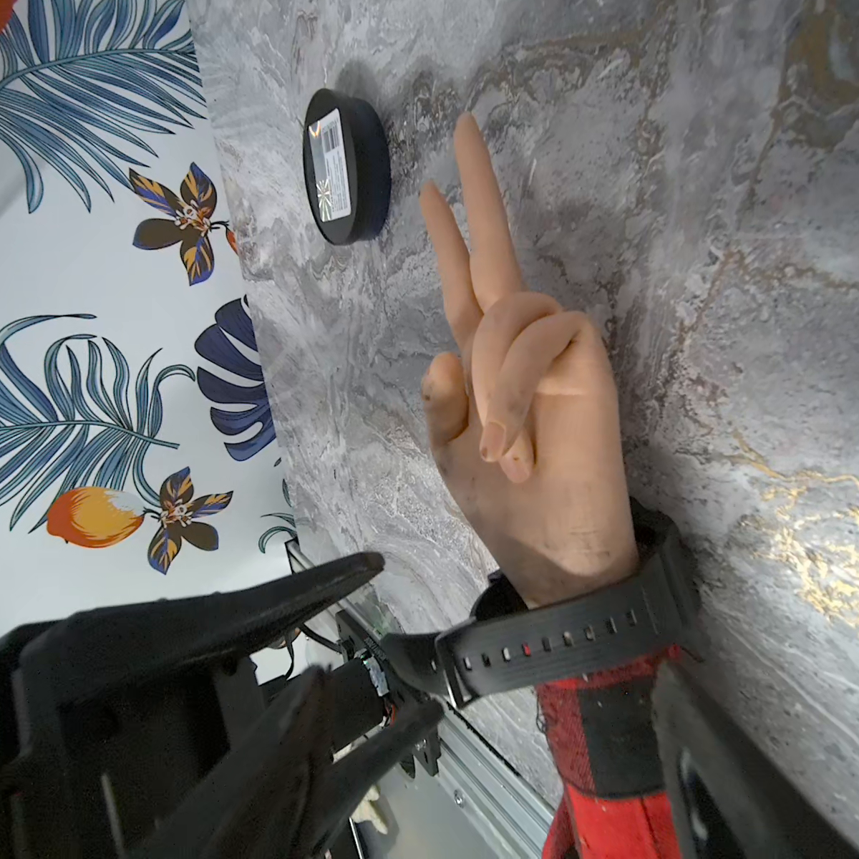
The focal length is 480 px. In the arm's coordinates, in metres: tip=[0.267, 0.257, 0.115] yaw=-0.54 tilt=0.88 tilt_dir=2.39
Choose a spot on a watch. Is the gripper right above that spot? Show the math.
Watch: pixel (515, 646)
Going straight down, the gripper lands at: (747, 518)
Error right in the picture ≈ -0.039 m
Error up in the picture ≈ -0.038 m
Picture right, in the arm's axes = (cos(yaw), sin(yaw)) = (cos(-0.54), sin(-0.54)) = (0.858, -0.514)
Picture up, in the arm's axes = (-sin(yaw), cos(yaw)) = (0.514, 0.858)
Move = error right × picture right + error up × picture up = -0.039 × (0.858, -0.514) + (-0.038) × (0.514, 0.858) = (-0.053, -0.013) m
New position = tip + move = (0.267, 0.257) + (-0.053, -0.013) = (0.214, 0.244) m
Distance to move = √((-0.053)² + (-0.013)²) = 0.055 m
Lined up (within 0.02 m)? 0.055 ≥ 0.02, so no
